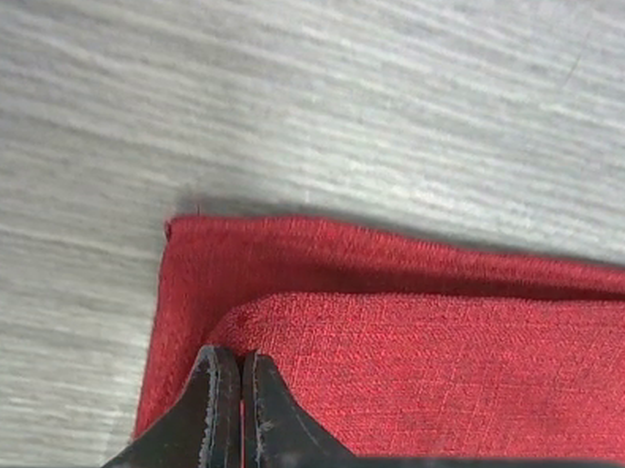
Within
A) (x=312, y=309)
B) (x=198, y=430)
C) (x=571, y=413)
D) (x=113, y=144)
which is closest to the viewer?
(x=198, y=430)

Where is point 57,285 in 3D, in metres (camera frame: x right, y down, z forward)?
(-0.065, 0.013, 0.152)

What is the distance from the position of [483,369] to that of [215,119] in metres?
0.11

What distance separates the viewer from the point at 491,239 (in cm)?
17.8

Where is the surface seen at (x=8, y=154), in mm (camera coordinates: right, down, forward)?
(-70, -19, 139)

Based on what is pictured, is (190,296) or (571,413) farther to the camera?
(571,413)

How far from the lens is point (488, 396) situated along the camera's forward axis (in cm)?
19.1

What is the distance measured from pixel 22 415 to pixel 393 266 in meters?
0.11

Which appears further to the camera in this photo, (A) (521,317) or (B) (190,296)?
(A) (521,317)

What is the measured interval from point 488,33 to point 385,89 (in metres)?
0.03

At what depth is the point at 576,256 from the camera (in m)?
0.19

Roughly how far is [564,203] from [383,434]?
84mm

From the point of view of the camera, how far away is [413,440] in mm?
191

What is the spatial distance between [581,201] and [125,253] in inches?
4.94

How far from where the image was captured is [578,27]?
0.16 m

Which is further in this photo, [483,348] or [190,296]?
[483,348]

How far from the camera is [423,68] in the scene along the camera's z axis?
0.517ft

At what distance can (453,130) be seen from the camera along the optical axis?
0.17 meters

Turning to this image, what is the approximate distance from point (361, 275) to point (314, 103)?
0.154 feet

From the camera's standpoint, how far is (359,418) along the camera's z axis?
18.3cm

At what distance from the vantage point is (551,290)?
18.6 centimetres

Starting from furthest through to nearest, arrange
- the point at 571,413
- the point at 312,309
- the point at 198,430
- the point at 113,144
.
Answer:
the point at 571,413, the point at 312,309, the point at 113,144, the point at 198,430

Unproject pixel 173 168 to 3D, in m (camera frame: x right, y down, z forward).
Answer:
(-0.034, -0.016, 0.150)
